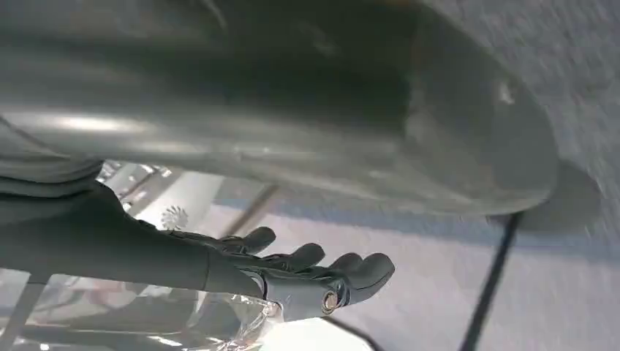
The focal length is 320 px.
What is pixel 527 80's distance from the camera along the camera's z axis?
0.600 meters
